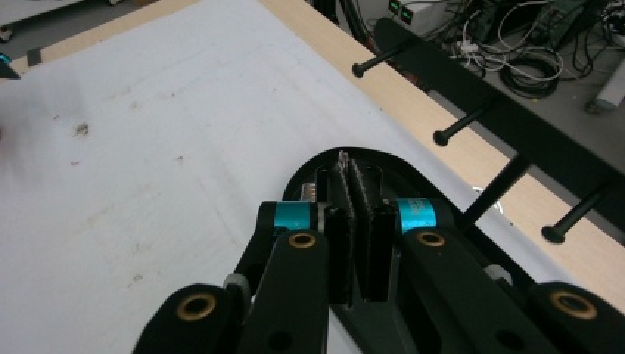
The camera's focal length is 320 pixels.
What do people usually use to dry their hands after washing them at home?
A towel
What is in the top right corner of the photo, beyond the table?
It is a tangle of black and white cables.
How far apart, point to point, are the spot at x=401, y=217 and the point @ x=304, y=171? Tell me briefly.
Best guess: 271 mm.
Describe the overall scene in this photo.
A black robotic gripper with blue metallic parts reaches over a white surface with a few dark smudges on it. A pale wooden edge runs alongside the white surface, and a black bar with several pegs sits on the right. Cables and other equipment can be seen in the background.
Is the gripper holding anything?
No, it doesn't appear to be.
